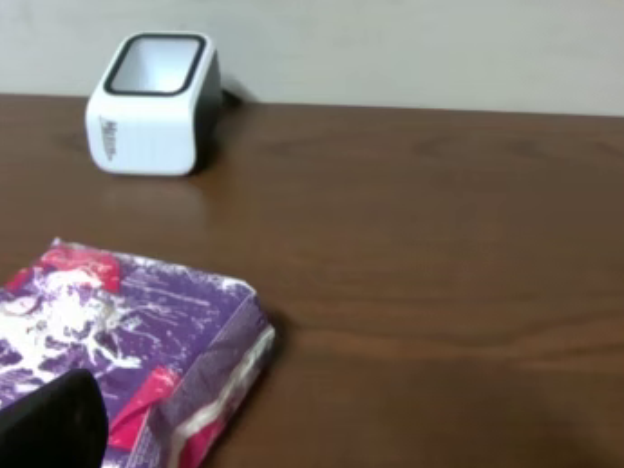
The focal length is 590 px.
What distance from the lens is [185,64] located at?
509mm

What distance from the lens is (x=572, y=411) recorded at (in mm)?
284

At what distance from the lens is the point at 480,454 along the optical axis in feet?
0.891

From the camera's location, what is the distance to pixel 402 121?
22.69 inches

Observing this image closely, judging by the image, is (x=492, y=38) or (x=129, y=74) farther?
(x=492, y=38)

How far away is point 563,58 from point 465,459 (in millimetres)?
427

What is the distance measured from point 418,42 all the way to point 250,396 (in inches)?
15.44

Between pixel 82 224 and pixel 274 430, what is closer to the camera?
pixel 274 430

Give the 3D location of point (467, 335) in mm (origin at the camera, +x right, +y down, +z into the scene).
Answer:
(90, 58, 333)

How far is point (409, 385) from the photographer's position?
0.308 m

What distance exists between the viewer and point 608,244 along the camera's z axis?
391mm

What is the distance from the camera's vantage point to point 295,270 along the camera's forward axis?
1.290 ft

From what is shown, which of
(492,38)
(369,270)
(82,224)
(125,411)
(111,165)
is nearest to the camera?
(125,411)

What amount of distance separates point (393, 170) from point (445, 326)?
0.616ft

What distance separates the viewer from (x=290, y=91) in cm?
61.6

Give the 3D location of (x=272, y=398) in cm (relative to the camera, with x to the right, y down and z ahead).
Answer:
(-1.9, 8.4, 31.0)

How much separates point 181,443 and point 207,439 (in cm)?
1.7

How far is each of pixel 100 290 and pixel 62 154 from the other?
0.303m

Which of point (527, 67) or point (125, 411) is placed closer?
point (125, 411)

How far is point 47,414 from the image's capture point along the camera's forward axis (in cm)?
8.7

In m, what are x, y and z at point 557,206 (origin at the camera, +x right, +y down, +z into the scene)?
(0.190, -0.021, 0.434)

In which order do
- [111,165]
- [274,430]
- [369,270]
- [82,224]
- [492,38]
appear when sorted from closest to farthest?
1. [274,430]
2. [369,270]
3. [82,224]
4. [111,165]
5. [492,38]

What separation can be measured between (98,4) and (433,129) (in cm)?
35.4
